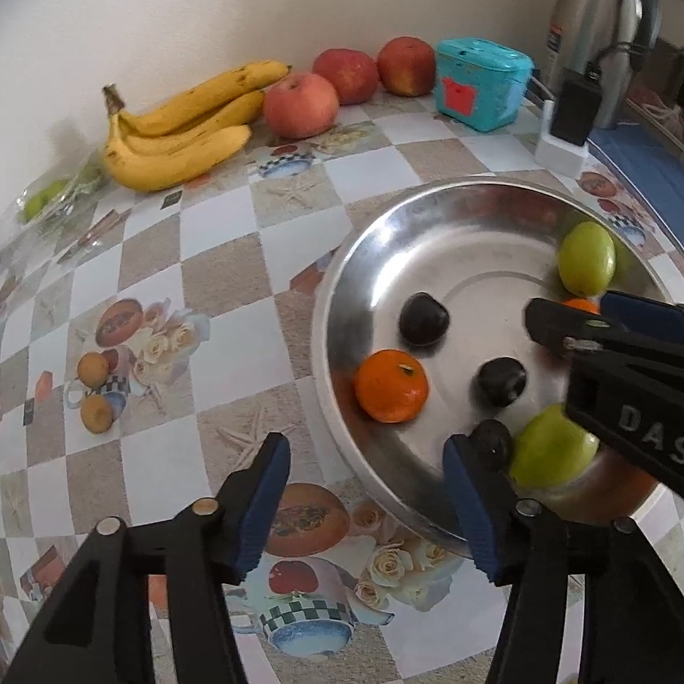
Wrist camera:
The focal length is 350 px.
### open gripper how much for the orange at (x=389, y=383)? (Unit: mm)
Roughly 35 millimeters.

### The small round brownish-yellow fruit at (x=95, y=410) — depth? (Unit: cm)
Approximately 18 centimeters.

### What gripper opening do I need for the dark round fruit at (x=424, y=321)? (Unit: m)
I'd estimate 0.03 meters.

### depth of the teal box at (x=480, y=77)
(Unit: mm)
About 227 millimeters.

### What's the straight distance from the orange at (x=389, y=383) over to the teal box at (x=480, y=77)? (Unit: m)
Roughly 0.28 meters in a straight line.

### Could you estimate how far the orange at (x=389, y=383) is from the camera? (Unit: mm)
I'd estimate 158 millimeters.

